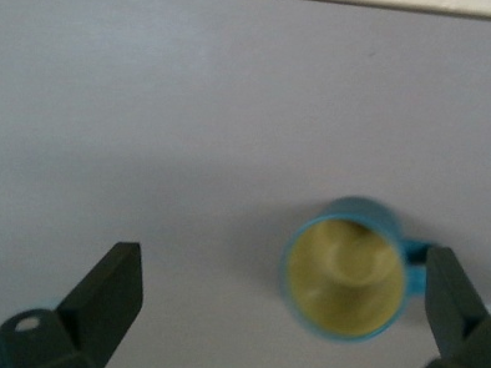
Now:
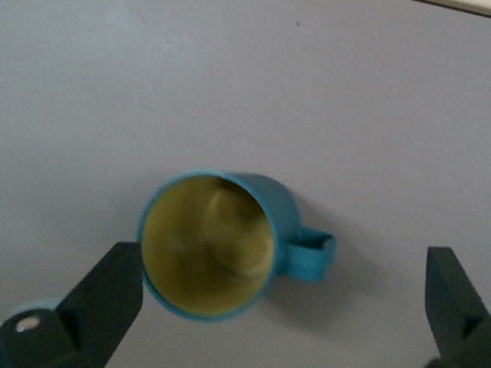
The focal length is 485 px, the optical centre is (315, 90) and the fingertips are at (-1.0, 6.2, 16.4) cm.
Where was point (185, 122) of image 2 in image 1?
[281, 155]
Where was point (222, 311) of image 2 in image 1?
[370, 331]
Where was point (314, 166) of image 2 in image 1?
[407, 182]
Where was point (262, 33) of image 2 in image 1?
[339, 66]
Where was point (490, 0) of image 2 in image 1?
out of view
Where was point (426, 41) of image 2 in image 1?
out of view
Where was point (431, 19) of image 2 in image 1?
out of view
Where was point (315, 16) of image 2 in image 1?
[388, 45]
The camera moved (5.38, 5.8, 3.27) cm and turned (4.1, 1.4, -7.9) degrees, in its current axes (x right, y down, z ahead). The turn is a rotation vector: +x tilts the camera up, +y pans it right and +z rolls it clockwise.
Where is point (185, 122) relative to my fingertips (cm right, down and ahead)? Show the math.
Match in image 1: (281, 155)
Lens distortion: small
Corrected for the turn = (281, 155) rotated by (-4.1, -1.4, 7.9) degrees = (257, 185)
Disparity in x = 257 - 185 = 72 px
Pixels from centre = 257 - 315 = -58 px
Depth = (focal length · move right - pixels from centre · move ahead) / disparity = (485 · 5.38 - (-58) · 3.27) / 72 = (2609.3 - (-189.66)) / 72 = 2798.96 / 72 = 38.9 cm
Right of the camera = (x - centre x) · depth / focal length = (185 - 315) · 38.9 / 485 = -10.4 cm
Down from the camera = (y - centre y) · depth / focal length = (122 - 90) · 38.9 / 485 = 2.6 cm
From the fingertips = (right, down, depth) - fingertips = (-10.4, 2.6, 38.9) - (-1.0, 6.2, 16.4) = (-9.4, -3.6, 22.5) cm
Would closing now pinch that exact spot? no
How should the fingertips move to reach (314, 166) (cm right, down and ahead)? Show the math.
Match in image 1: (407, 182)
Lens distortion: small
Corrected for the turn = (407, 182) rotated by (-4.1, -1.4, 7.9) degrees = (380, 229)
Disparity in x = 380 - 314 = 66 px
Pixels from centre = 380 - 315 = 65 px
Depth = (focal length · move right - pixels from centre · move ahead) / disparity = (485 · 5.38 - 65 · 3.27) / 66 = (2609.3 - 212.55) / 66 = 2396.75 / 66 = 36.3 cm
Right of the camera = (x - centre x) · depth / focal length = (314 - 315) · 36.3 / 485 = -0.1 cm
Down from the camera = (y - centre y) · depth / focal length = (166 - 90) · 36.3 / 485 = 5.7 cm
From the fingertips = (right, down, depth) - fingertips = (-0.1, 5.7, 36.3) - (-1.0, 6.2, 16.4) = (0.9, -0.5, 19.9) cm
Would closing now pinch that exact spot? no
